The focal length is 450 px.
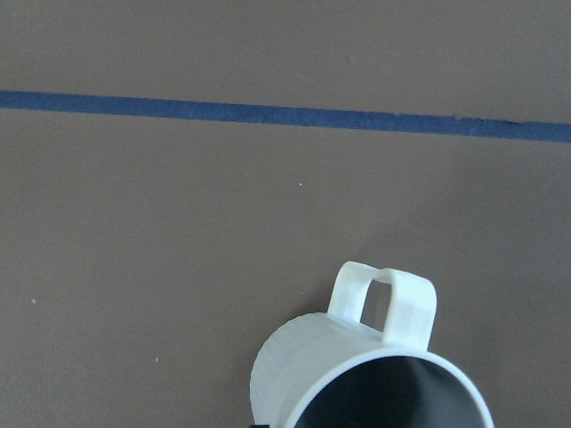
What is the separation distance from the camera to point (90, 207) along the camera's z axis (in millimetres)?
253

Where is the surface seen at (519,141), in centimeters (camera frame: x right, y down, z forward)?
(12.8, -4.0, 24.6)

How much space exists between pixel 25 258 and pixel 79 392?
8.3cm

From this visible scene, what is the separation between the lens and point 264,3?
0.245 metres

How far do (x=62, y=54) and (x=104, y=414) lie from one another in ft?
0.679

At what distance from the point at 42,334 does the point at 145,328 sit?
0.196 feet

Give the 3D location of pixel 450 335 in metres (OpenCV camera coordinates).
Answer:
(0.093, 0.069, 0.253)

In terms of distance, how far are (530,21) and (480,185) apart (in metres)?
0.092

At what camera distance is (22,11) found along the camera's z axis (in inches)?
9.75

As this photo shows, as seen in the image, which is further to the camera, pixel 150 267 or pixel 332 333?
pixel 150 267

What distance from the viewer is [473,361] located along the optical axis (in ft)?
0.832

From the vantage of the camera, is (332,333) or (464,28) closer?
(332,333)

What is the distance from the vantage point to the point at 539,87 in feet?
0.803

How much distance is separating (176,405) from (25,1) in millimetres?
243

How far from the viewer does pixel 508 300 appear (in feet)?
0.824

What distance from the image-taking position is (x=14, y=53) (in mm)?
249

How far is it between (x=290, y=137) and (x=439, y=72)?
8.8 centimetres

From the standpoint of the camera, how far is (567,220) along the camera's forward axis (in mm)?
248

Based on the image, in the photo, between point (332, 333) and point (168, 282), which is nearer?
point (332, 333)

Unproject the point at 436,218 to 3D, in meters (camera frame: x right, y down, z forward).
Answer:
(0.084, 0.002, 0.250)

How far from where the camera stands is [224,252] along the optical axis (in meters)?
0.253
